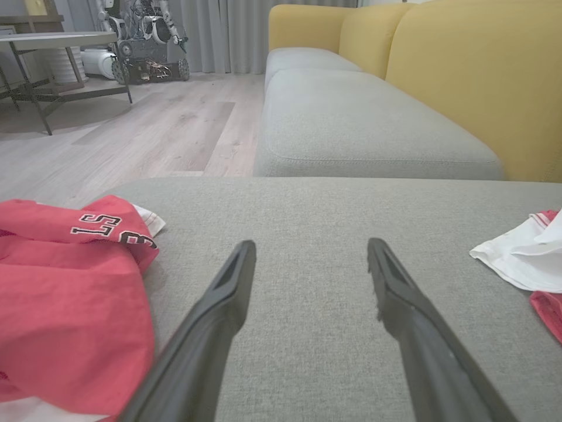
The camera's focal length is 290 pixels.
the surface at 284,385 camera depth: 17 cm
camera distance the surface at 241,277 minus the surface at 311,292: -14 cm
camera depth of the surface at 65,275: 18 cm
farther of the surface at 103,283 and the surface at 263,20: the surface at 263,20
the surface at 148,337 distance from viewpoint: 19 cm
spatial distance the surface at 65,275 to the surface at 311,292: 17 cm
